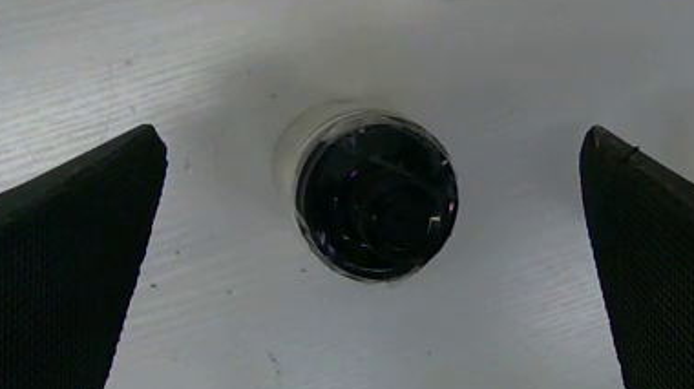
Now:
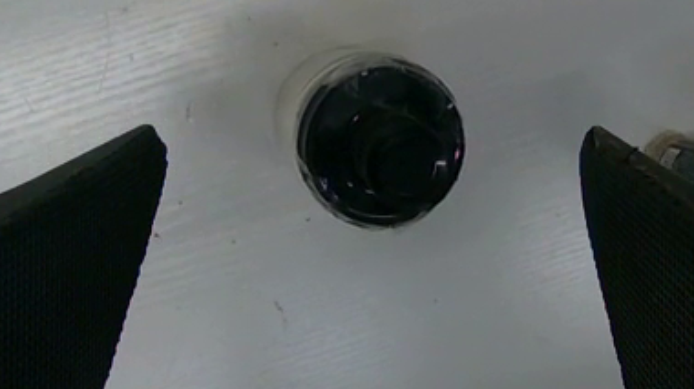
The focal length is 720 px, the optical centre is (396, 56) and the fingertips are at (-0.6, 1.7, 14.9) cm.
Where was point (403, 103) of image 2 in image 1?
[399, 160]
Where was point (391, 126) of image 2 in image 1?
[388, 182]
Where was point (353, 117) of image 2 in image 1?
[351, 173]
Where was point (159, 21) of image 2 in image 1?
[162, 73]
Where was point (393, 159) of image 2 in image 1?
[389, 215]
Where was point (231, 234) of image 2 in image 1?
[227, 285]
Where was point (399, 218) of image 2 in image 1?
[394, 272]
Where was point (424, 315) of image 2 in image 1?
[418, 368]
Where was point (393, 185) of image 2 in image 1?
[389, 240]
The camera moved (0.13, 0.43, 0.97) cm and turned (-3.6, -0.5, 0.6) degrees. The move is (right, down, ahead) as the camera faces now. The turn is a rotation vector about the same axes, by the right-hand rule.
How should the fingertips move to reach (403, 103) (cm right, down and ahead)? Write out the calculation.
In image 1: (399, 160)
Lens distortion: small
Without the rotation = (399, 160) rotated by (3.6, 0.5, -0.6) degrees = (406, 114)
Disparity in y = 114 - 103 = 11 px
Pixels from centre = 114 - 56 = 58 px
Depth = (focal length * move down - pixels from centre * move ahead) / disparity = (720 * 0.43 - 58 * 0.97) / 11 = (309.6 - 56.26) / 11 = 253.34 / 11 = 23.0 cm
Right of the camera = (x - centre x) * depth / focal length = (403 - 396) * 23.0 / 720 = 0.2 cm
Down from the camera = (y - centre y) * depth / focal length = (103 - 56) * 23.0 / 720 = 1.5 cm
Offset = (right, down, depth) - fingertips = (0.2, 1.5, 23.0) - (-0.6, 1.7, 14.9) = (0.8, -0.2, 8.1) cm
Between the fingers? no
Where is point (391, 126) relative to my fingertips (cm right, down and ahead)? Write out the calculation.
In image 1: (388, 182)
Lens distortion: small
Without the rotation = (388, 182) rotated by (3.6, 0.5, -0.6) degrees = (395, 136)
Disparity in y = 136 - 126 = 10 px
Pixels from centre = 136 - 56 = 80 px
Depth = (focal length * move down - pixels from centre * move ahead) / disparity = (720 * 0.43 - 80 * 0.97) / 10 = (309.6 - 77.6) / 10 = 232 / 10 = 23.2 cm
Right of the camera = (x - centre x) * depth / focal length = (391 - 396) * 23.2 / 720 = -0.2 cm
Down from the camera = (y - centre y) * depth / focal length = (126 - 56) * 23.2 / 720 = 2.3 cm
Offset = (right, down, depth) - fingertips = (-0.2, 2.3, 23.2) - (-0.6, 1.7, 14.9) = (0.4, 0.6, 8.3) cm
Between the fingers? no
